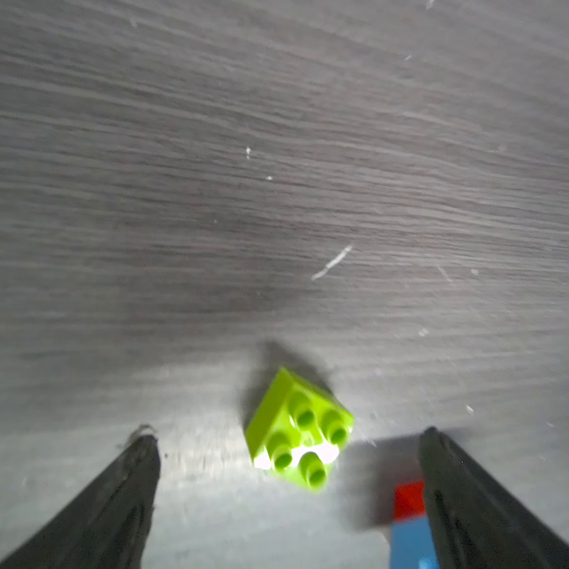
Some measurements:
* **lateral correction for the red brick near (408, 500):** Right.
* **wrist image vertical delta from the gripper's centerline to the red brick near (408, 500):** 75 millimeters down.
* **left/right shift for the lime green brick near (298, 429):** 4 millimeters right.
* **end effector to the lime green brick near (298, 429) axial:** 19 millimeters.
* **fingertip plane to the red brick near (408, 500):** 30 millimeters.
